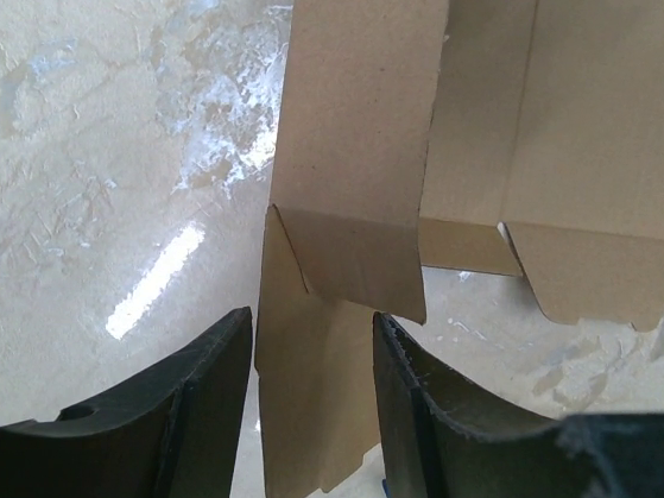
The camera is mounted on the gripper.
* **the box at pixel <365, 132>-pixel <228, 8> closer to camera:** the box at pixel <365, 132>
* **pixel <282, 449>-pixel <468, 44> closer to camera:** pixel <282, 449>
* **pixel <228, 20>-pixel <627, 353> closer to camera:** pixel <228, 20>
* **true distance pixel <228, 20> to the box at pixel <365, 132>:** 121 mm
* **depth reading for pixel <8, 414>:** 219 mm
* **camera depth of pixel <126, 188>:** 209 mm
